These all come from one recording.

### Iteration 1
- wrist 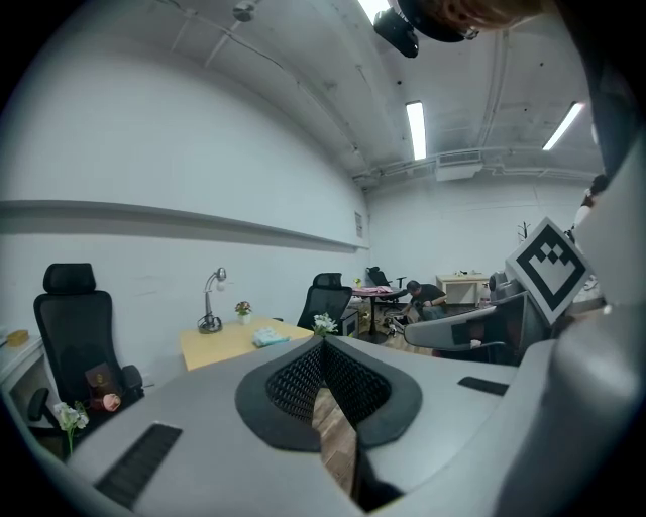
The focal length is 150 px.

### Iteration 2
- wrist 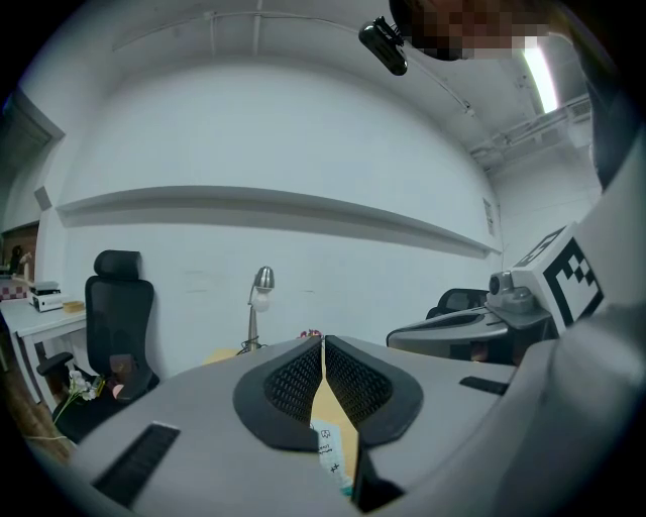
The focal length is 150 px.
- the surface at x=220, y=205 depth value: 0.75 m
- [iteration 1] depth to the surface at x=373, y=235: 3.63 m
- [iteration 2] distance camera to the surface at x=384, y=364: 0.06 m
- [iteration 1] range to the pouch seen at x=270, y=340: 0.61 m
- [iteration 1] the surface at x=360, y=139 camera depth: 2.22 m
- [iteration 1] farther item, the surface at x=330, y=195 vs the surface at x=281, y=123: The surface at x=330, y=195
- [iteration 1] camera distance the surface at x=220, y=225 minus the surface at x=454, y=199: -1.49 m
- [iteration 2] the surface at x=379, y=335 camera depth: 0.99 m
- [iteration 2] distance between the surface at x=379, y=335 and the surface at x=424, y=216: 0.95 m
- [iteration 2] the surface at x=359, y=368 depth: 0.07 m
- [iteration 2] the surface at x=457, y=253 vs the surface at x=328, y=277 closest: The surface at x=328, y=277
